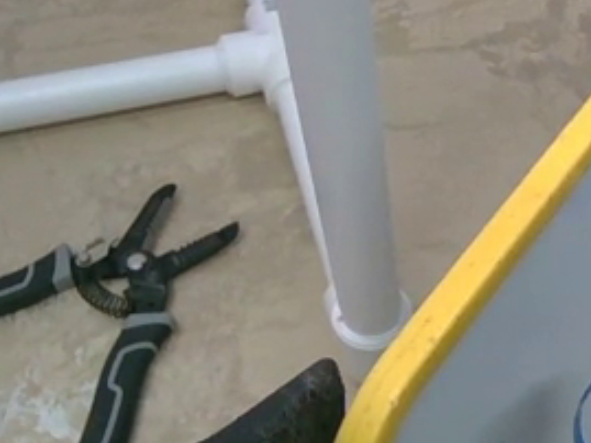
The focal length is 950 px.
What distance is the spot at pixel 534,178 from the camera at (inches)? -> 5.6 inches.
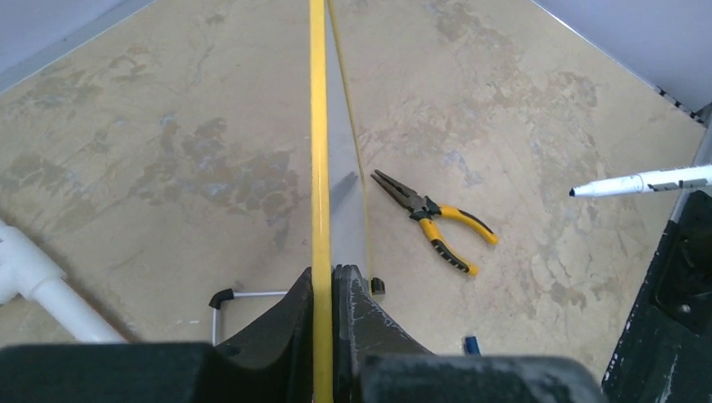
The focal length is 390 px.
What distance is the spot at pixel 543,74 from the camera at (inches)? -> 22.8 inches.
